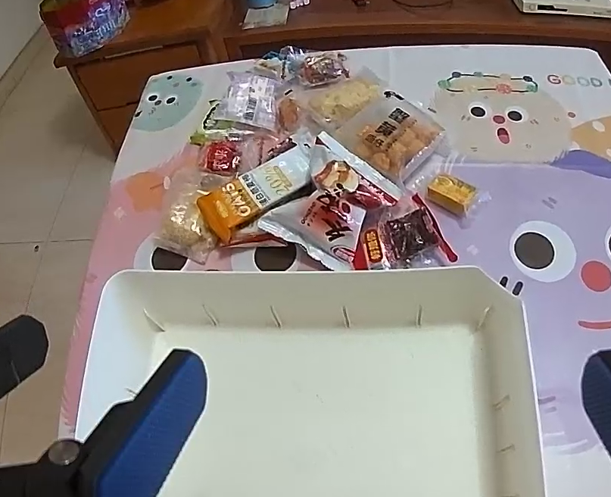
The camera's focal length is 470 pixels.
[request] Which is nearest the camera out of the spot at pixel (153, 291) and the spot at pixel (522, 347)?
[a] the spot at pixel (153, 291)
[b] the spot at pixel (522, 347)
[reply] b
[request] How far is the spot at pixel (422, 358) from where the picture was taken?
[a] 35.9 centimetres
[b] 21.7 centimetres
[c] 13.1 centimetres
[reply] a
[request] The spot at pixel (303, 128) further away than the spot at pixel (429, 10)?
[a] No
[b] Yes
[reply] a
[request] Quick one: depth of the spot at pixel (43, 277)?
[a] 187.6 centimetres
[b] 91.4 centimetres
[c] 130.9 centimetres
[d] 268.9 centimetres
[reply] c
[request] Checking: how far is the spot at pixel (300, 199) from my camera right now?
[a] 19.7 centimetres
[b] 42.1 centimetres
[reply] b
